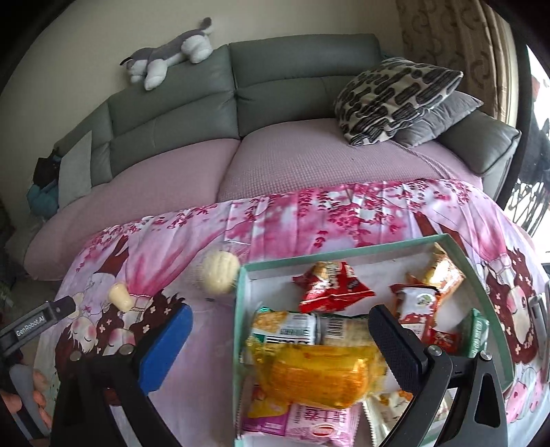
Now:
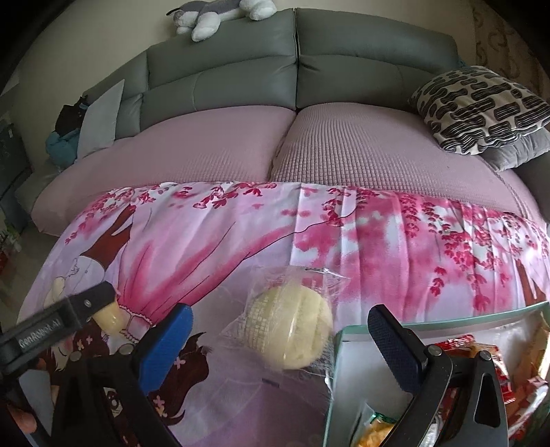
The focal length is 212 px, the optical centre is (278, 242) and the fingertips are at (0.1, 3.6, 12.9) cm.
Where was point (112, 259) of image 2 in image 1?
[119, 269]
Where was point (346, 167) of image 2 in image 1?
[269, 181]
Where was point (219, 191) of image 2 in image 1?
[182, 215]
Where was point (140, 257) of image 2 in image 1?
[138, 263]
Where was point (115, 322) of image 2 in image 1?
[127, 304]
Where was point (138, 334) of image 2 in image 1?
[142, 305]
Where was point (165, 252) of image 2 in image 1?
[153, 257]
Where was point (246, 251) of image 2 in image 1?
[200, 246]
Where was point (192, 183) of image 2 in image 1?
[164, 213]
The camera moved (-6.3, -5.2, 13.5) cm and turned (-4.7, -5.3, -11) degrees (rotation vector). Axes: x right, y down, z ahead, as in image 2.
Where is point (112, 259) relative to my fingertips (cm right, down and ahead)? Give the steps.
Same point in image 1: (119, 269)
Lens distortion: too large to triangulate
Depth ≈ 20.3 cm
Right of the camera ≈ -20.6 cm
Down from the camera ≈ 2.0 cm
From the fingertips = (right, down, depth) - fingertips = (-20.6, 2.0, 20.3) - (0.1, 3.6, 12.9) = (-20.7, -1.6, 7.4) cm
Between the fingers? no
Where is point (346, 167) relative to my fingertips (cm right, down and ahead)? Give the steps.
Same point in image 1: (269, 181)
Lens distortion: too large to triangulate
Depth ≈ 30.6 cm
Right of the camera ≈ 10.7 cm
Down from the camera ≈ -11.8 cm
From the fingertips = (right, down, depth) - fingertips = (10.7, -11.8, 30.6) - (0.1, 3.6, 12.9) = (10.6, -15.4, 17.7) cm
Between the fingers? no
